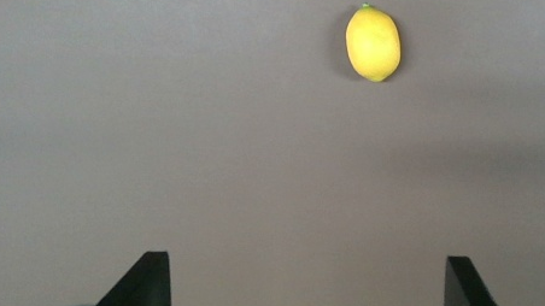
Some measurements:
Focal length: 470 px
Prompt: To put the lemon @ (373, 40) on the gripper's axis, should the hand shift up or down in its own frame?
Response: It's up in the gripper's frame.

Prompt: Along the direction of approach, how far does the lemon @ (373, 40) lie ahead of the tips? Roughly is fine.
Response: Looks like 38 centimetres.

